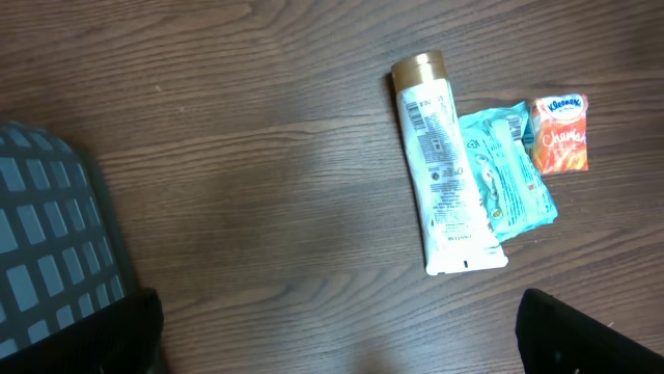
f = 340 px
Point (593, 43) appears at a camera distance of 340 mm.
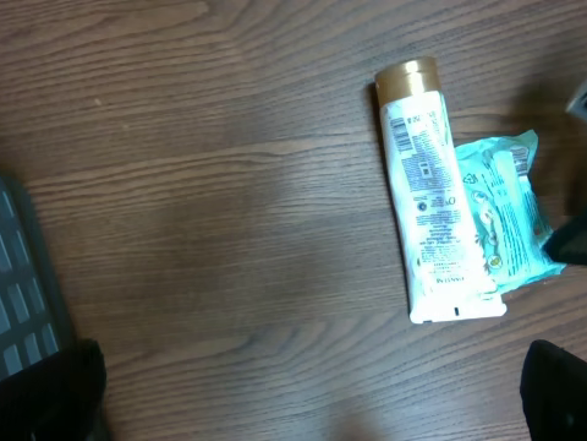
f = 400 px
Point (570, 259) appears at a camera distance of 282 mm.
